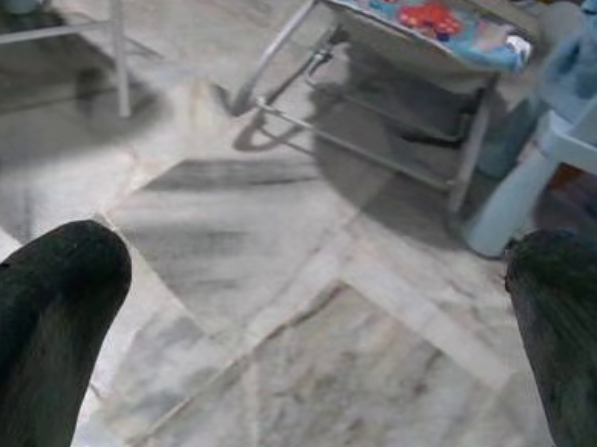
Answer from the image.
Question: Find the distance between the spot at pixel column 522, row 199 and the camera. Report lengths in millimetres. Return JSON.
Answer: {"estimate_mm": 1085}

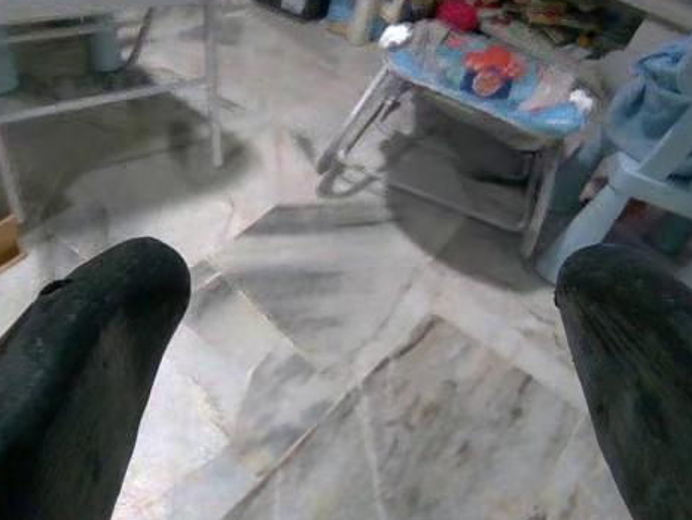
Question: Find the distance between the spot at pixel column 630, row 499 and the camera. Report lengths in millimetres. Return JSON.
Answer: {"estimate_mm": 85}

